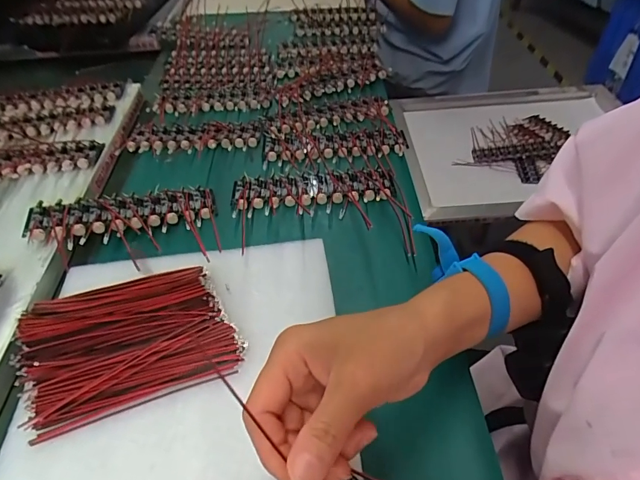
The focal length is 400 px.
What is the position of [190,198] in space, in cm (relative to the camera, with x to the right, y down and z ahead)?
(-13.2, -4.2, 41.0)

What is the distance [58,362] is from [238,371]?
12.3 cm

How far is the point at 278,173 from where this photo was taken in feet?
1.41

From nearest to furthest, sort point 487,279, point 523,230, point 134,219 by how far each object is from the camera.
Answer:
point 487,279
point 523,230
point 134,219

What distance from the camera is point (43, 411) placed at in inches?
10.13

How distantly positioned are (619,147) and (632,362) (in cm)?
12.8

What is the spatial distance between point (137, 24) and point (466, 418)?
78.1cm

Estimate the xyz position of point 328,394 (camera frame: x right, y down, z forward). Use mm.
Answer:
(4, 68, 177)

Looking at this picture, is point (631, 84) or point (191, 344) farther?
point (631, 84)

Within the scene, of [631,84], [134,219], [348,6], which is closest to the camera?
[134,219]

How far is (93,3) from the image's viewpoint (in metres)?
0.69

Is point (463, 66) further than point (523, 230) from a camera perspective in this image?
Yes

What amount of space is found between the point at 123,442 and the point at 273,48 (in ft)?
1.94

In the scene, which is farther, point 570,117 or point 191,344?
point 570,117

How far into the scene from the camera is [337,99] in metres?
0.54

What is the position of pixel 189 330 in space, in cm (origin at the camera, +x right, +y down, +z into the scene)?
(-9.2, 6.4, 28.6)

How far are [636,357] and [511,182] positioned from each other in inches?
26.53

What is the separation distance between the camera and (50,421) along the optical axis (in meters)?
0.26

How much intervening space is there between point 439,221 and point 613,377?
0.54 m

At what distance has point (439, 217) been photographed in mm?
721

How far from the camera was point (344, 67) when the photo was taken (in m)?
0.60

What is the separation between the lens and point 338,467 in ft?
0.58

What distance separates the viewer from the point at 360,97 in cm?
52.6
